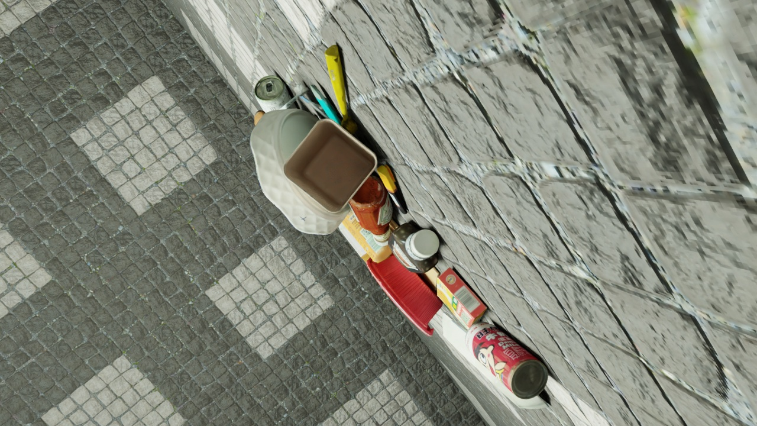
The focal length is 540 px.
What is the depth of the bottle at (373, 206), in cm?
87.1
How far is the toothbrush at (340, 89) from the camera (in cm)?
60.2
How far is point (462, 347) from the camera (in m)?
0.90
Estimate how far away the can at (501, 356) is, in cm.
72.9
